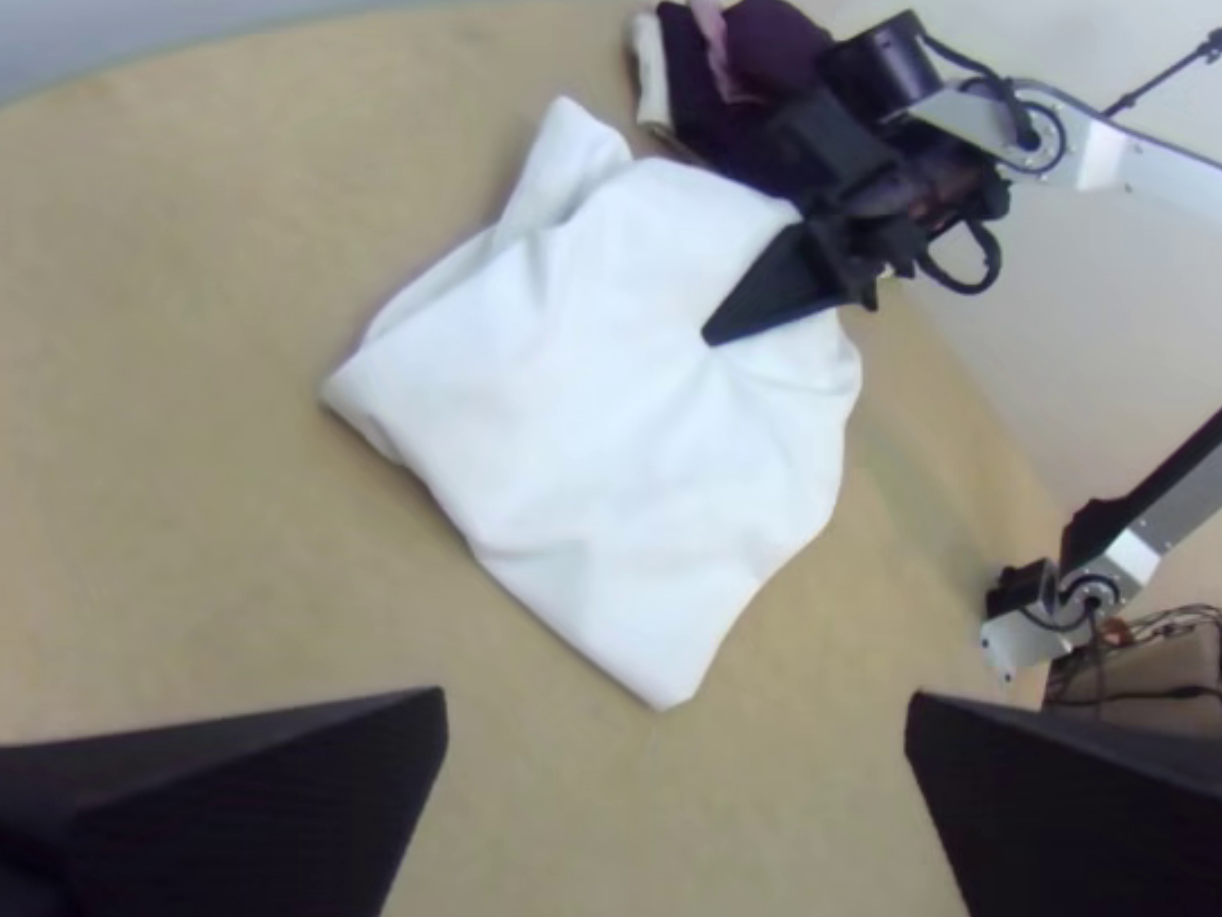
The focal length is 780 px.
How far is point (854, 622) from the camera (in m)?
0.492
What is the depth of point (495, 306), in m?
0.356
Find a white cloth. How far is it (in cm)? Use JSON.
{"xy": [617, 446], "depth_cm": 38.1}
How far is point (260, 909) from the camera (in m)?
0.058
